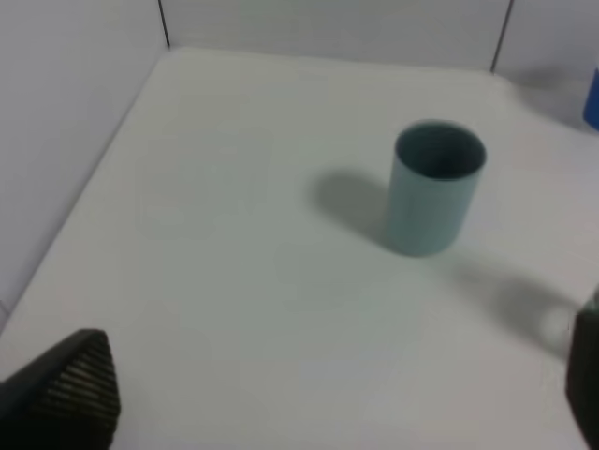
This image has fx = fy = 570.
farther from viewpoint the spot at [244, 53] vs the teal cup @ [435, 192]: the spot at [244, 53]
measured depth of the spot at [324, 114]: 656 mm
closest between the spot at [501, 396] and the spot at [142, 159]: the spot at [501, 396]
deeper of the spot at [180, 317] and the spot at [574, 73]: the spot at [574, 73]
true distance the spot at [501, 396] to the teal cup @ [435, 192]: 154 mm
